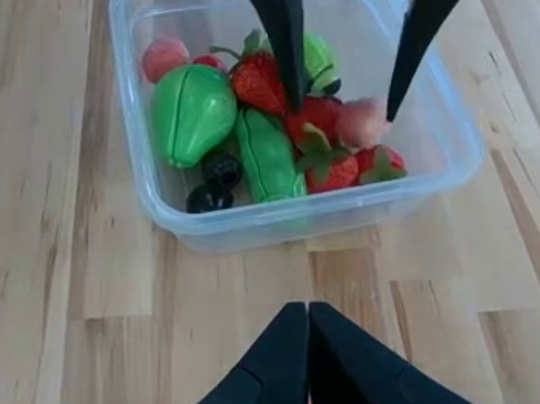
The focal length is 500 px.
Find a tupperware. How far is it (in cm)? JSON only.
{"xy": [185, 6], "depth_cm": 29.8}
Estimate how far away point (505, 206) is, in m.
0.319
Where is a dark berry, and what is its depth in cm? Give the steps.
Position in the image: (210, 198)
Edge pixels: (188, 200), (229, 193)
Apparent span = √((229 - 188)² + (200 - 193)²) = 42 px
Physical span ≈ 2.4 cm
Depth = focal length · physical span / apparent span = 500 · 2.4 / 42 = 28.6 cm
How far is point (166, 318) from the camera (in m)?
0.266
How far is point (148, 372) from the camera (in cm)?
25.2
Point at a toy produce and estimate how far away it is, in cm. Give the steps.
Position in the image: (196, 106)
Edge pixels: (195, 65), (195, 165)
Apparent span = 165 - 65 = 100 px
Physical span ≈ 5.7 cm
Depth = focal length · physical span / apparent span = 500 · 5.7 / 100 = 28.5 cm
